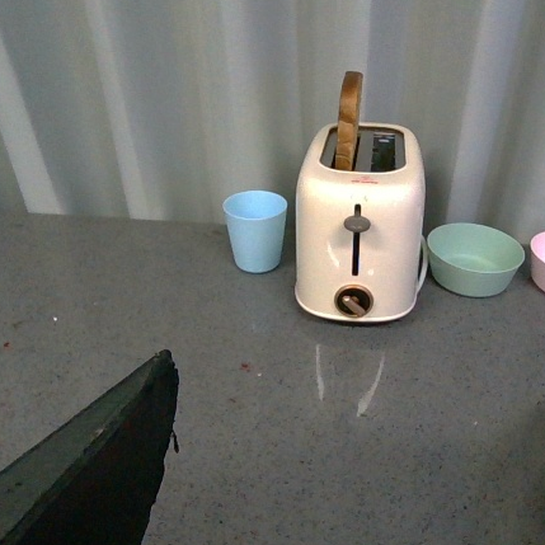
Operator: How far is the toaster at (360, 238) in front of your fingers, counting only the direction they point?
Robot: 35.7 centimeters
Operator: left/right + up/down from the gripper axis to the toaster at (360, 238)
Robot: 1.2 centimeters right / 15.4 centimeters down
